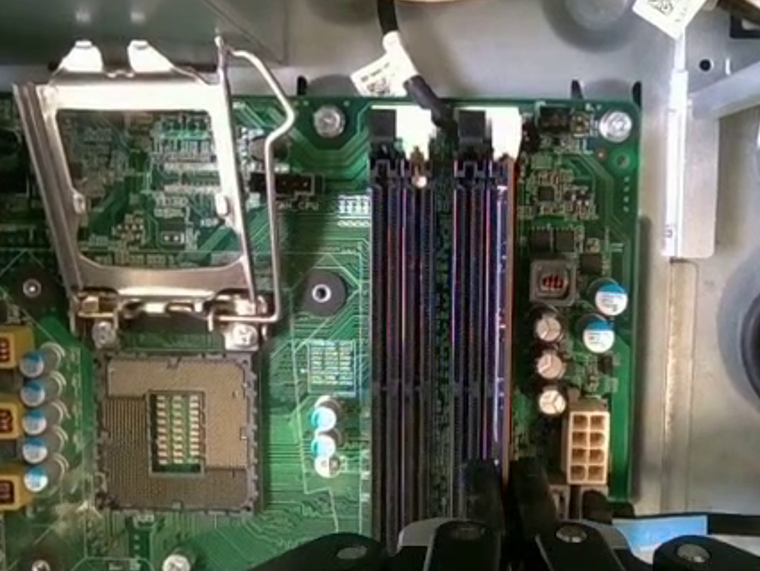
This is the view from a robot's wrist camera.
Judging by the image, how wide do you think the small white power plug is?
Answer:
Roughly 1.1 cm.
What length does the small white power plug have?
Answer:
Roughly 2.2 cm.
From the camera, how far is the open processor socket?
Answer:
Roughly 18.3 cm.
